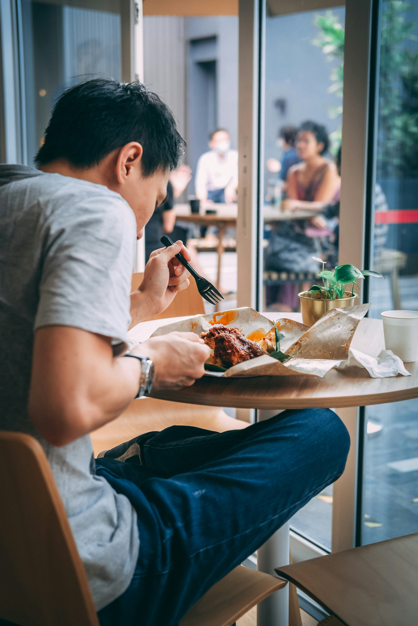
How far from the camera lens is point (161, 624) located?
753 mm

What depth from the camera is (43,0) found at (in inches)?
134

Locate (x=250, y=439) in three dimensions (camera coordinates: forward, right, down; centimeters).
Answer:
(91, 7, 22)

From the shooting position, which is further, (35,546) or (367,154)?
(367,154)

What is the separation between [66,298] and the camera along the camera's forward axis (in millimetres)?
598

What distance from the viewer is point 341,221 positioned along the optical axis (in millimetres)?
1522

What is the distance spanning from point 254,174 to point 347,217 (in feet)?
1.87

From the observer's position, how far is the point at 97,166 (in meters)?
0.85

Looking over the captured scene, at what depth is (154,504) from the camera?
2.55 ft

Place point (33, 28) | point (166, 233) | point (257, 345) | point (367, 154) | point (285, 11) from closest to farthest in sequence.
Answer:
point (257, 345) → point (367, 154) → point (285, 11) → point (33, 28) → point (166, 233)

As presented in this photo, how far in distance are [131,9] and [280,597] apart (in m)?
2.40

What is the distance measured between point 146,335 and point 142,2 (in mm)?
1983

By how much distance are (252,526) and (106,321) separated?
0.40m

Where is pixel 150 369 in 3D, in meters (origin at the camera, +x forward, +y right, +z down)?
(0.77, -0.09, 0.08)

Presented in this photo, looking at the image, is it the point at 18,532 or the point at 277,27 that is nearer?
the point at 18,532

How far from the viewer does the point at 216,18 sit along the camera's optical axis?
8.80 m

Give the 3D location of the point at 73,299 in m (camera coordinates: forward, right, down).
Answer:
(0.60, -0.16, -0.02)

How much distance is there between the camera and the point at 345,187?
1503 millimetres

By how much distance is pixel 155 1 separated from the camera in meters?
2.63

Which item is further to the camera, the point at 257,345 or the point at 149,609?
the point at 257,345

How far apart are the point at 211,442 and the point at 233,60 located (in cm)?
891

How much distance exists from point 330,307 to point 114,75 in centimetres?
223

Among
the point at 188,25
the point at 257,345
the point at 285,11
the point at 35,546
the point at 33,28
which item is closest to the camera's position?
the point at 35,546
